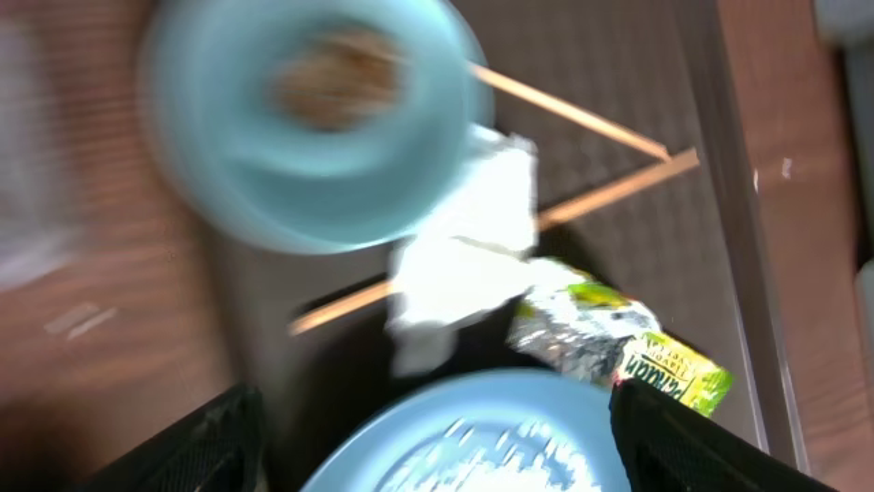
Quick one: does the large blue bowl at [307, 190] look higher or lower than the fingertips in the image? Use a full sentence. The large blue bowl at [307, 190] is higher in the image.
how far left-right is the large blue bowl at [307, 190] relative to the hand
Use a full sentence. In the left-right direction, the large blue bowl at [307, 190] is displaced from the claw by 61mm left.
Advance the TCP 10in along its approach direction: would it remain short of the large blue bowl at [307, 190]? No
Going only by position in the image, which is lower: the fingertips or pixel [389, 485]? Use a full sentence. In the image, pixel [389, 485] appears lower than the fingertips.
